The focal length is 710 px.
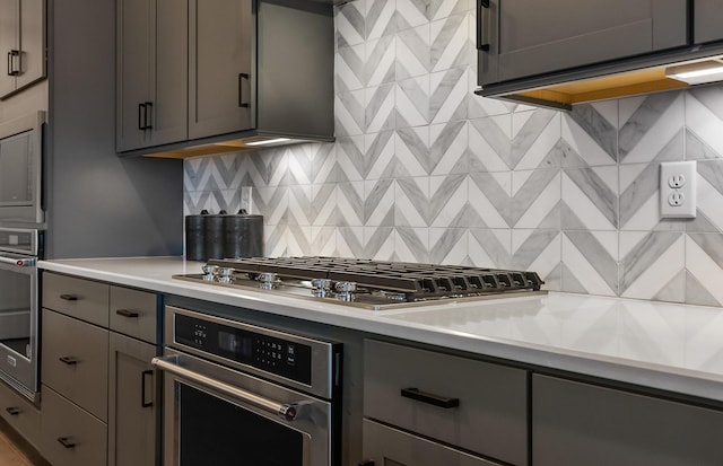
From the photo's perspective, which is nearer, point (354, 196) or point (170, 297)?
point (170, 297)

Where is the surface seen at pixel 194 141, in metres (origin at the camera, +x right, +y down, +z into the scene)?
(-0.61, -0.34, 2.61)

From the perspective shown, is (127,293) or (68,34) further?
(68,34)

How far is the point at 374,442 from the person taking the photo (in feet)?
4.33

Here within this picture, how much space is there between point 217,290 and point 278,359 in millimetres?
324

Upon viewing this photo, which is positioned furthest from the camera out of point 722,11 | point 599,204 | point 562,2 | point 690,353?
point 599,204

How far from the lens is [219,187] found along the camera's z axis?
3.12m

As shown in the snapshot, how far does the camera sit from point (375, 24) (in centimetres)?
232

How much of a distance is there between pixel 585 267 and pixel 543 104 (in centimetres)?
41

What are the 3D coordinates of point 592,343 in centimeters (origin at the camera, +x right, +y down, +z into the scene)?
(34, 16, 104)

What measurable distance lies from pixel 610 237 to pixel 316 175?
1185mm

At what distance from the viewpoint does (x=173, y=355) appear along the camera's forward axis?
196 centimetres

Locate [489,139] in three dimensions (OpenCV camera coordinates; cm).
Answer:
(35, -26, 194)

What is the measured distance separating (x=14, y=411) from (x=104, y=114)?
1.41 m

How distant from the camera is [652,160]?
1.58m

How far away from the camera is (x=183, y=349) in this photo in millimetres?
1932

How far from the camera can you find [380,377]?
1311 mm

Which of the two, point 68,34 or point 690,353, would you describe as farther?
point 68,34

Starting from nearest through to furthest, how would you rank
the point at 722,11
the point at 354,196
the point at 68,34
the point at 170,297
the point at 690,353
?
1. the point at 690,353
2. the point at 722,11
3. the point at 170,297
4. the point at 354,196
5. the point at 68,34

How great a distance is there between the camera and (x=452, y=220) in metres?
2.05

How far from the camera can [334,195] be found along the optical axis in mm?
2482

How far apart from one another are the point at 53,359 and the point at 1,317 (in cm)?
65

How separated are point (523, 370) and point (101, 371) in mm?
1773
